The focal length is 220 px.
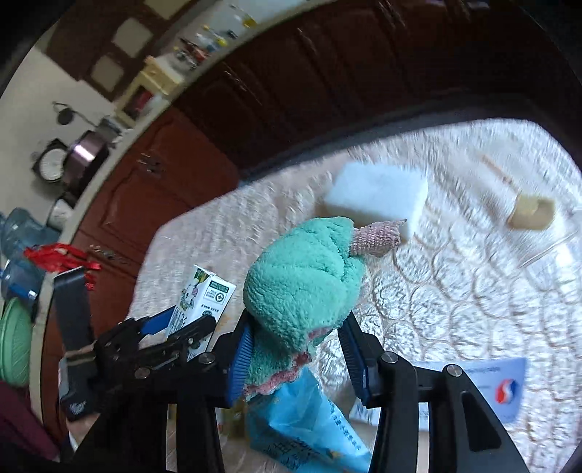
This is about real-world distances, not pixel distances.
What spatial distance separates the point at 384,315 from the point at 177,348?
0.17 meters

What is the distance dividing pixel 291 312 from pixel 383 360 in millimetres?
41

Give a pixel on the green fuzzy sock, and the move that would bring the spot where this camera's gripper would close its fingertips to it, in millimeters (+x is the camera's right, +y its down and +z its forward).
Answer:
(305, 280), offset (4, -27, -34)

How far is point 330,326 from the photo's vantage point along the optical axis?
0.09 metres

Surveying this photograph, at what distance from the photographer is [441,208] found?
0.553 feet

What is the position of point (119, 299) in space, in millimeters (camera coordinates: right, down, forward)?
(-607, 143, 605)

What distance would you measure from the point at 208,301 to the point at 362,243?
0.16 m

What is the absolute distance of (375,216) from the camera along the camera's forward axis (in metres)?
0.17

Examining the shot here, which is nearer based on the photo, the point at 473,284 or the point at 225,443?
the point at 473,284

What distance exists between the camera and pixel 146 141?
30.08 inches

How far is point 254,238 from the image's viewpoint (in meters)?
0.28

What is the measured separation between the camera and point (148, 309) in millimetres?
363

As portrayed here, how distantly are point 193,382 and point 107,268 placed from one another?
2.633 ft

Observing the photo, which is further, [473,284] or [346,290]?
[473,284]

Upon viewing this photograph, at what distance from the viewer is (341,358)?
165 mm

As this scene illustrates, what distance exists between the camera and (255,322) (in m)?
0.11

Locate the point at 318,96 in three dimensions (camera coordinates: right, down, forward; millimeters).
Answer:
(128, -814, 913)

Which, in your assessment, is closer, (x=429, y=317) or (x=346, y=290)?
(x=346, y=290)

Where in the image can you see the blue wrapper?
(305, 429)

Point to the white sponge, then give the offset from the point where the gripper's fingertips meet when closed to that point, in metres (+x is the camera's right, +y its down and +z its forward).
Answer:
(378, 198), offset (0.071, -0.087, 0.046)
